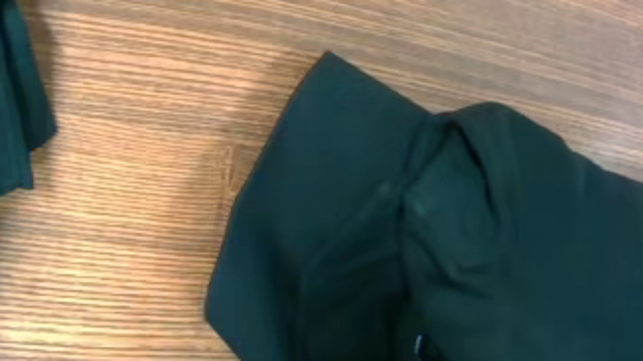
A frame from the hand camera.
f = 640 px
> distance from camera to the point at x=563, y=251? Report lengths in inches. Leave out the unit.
13.8
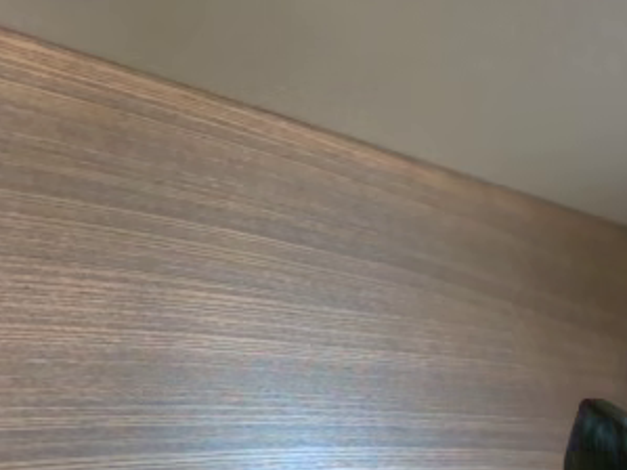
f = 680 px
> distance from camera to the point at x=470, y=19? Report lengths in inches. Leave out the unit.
15.6
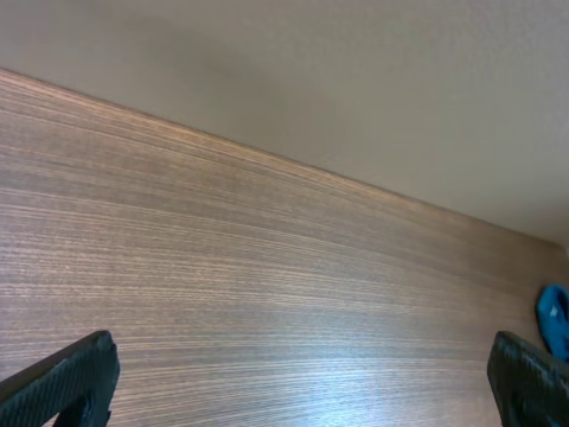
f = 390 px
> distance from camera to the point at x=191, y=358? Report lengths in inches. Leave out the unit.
13.2
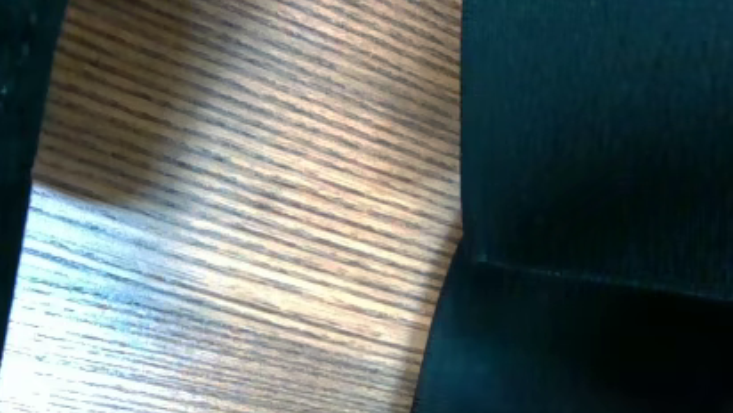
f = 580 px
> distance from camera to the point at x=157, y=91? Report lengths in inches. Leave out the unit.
4.1
